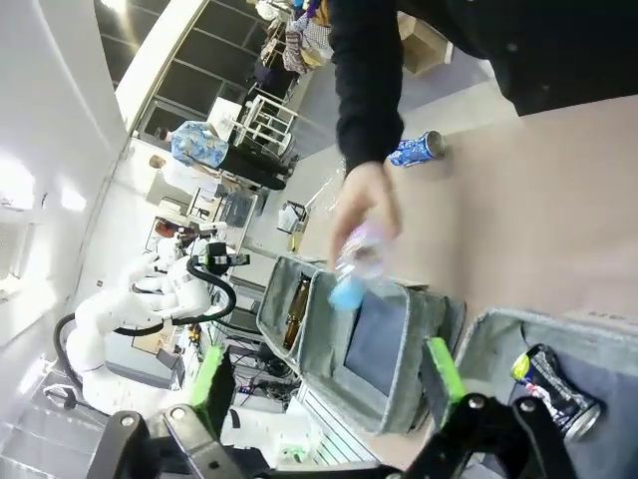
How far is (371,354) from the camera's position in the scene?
64.0 cm

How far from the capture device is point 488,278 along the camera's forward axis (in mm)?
472

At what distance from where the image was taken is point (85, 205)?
4.350m

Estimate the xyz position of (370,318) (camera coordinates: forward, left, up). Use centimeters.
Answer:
(67.8, -9.6, -13.8)

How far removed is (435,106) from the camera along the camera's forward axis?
2238mm

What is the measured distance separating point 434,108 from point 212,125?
363.9 centimetres

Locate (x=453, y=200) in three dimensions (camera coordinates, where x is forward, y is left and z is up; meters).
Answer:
(0.590, -0.229, 0.080)

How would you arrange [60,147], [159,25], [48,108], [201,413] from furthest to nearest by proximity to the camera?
[159,25], [60,147], [48,108], [201,413]

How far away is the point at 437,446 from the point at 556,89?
567mm

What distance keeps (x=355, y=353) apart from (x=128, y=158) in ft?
19.274

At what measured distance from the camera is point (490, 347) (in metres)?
0.396

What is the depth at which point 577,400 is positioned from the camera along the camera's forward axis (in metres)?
0.266

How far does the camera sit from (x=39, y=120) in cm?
214.6

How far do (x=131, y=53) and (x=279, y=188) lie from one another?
10.911ft

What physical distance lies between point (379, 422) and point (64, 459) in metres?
4.297

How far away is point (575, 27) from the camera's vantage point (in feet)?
1.045

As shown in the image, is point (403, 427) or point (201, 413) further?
point (403, 427)

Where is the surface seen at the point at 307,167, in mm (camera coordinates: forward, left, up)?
(3996, 141, 894)

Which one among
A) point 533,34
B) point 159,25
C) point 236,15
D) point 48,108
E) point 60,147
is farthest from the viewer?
point 236,15

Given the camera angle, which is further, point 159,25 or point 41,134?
point 159,25

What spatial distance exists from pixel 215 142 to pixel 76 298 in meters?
3.609

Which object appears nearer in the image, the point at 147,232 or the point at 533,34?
the point at 533,34

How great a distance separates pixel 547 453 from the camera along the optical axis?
7.2 centimetres
